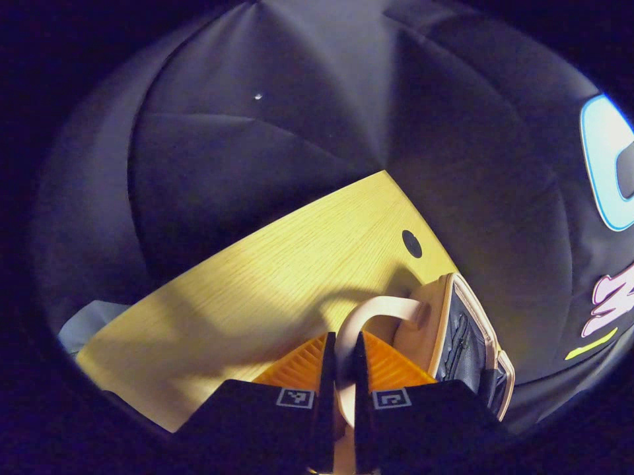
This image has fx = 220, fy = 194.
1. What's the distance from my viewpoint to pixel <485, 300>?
36.2 centimeters
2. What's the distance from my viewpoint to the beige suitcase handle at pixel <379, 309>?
14.1 centimeters
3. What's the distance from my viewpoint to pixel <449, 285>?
16.9 centimeters
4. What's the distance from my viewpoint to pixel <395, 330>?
19.5 centimeters
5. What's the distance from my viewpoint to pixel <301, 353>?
10.4 centimeters
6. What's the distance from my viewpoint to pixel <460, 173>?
27.2 centimeters
